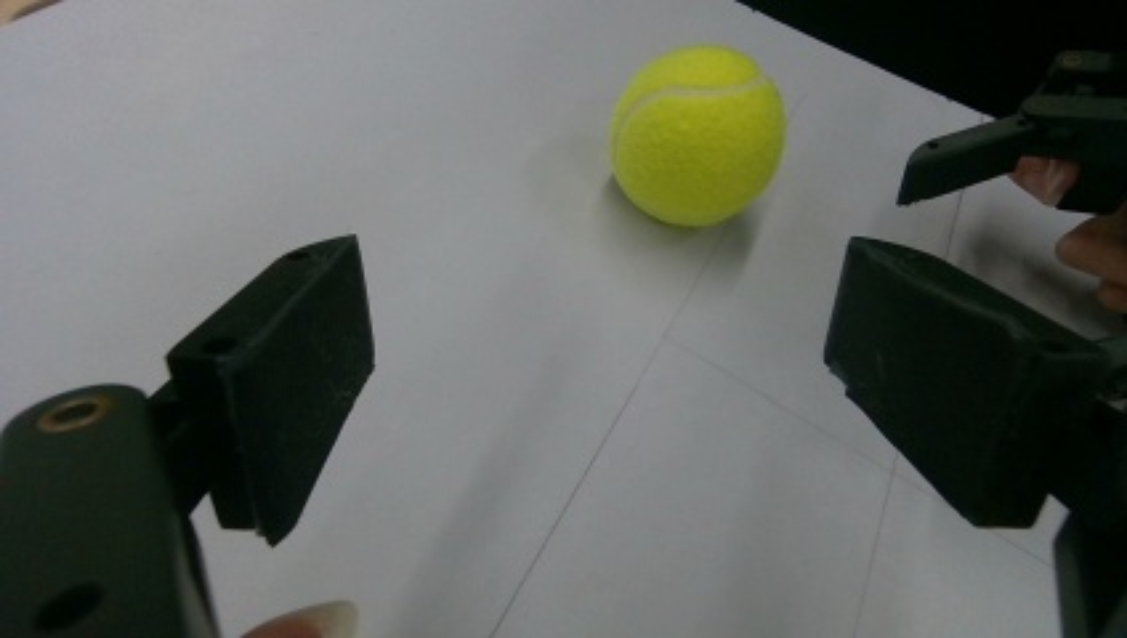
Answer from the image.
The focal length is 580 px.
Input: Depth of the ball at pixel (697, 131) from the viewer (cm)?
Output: 19.7 cm
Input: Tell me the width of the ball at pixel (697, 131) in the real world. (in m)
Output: 0.064 m
